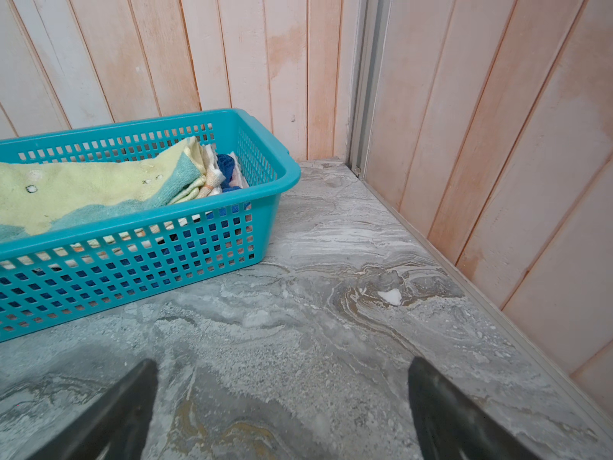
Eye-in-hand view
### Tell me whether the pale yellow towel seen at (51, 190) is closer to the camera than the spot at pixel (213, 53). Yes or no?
Yes.

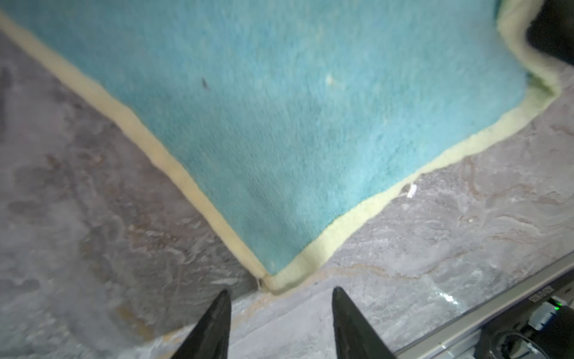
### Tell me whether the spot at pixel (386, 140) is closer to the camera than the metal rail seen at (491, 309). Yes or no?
Yes.

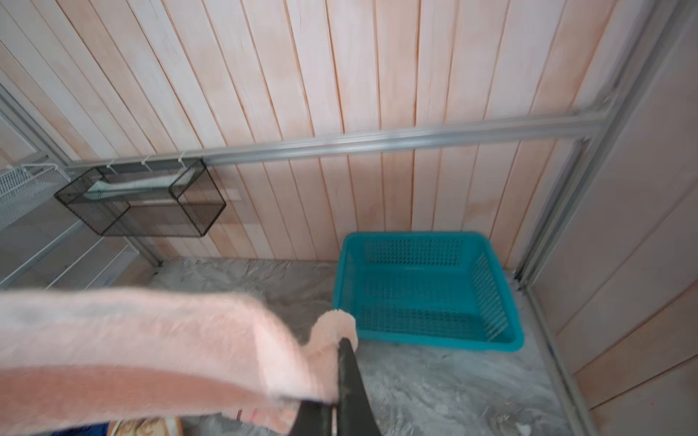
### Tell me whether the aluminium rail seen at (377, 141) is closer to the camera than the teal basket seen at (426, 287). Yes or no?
Yes.

